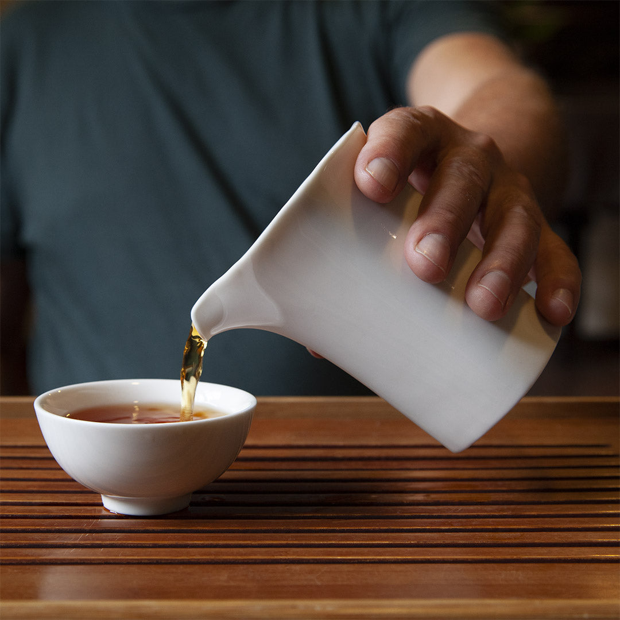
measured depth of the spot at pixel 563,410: 0.527m
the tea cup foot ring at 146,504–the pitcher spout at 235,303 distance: 0.081m
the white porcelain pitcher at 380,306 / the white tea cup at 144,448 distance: 0.097m
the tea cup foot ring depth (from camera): 0.381m
